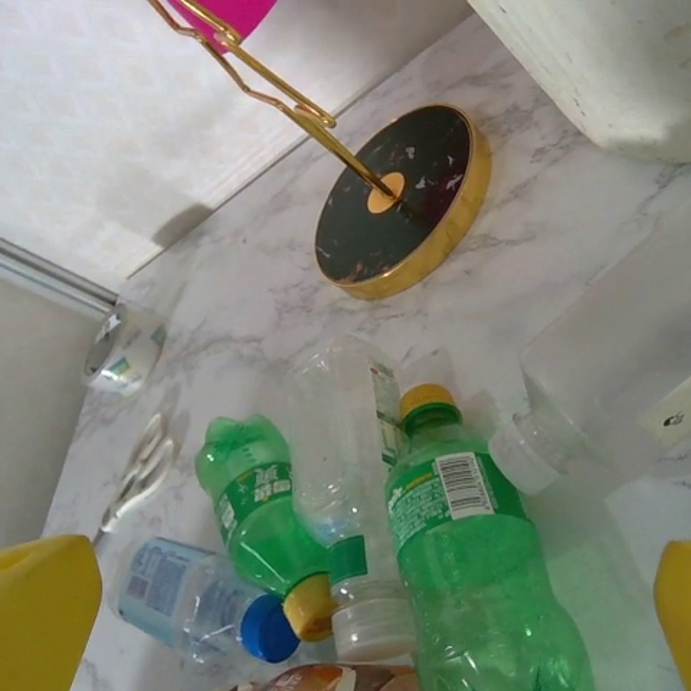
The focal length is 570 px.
[INFO] the green bottle @ 477,562 horizontal side vs hand: Right.
[INFO] fingers to the green bottle @ 477,562 forward along the gripper's pointing direction: 9.2 cm.
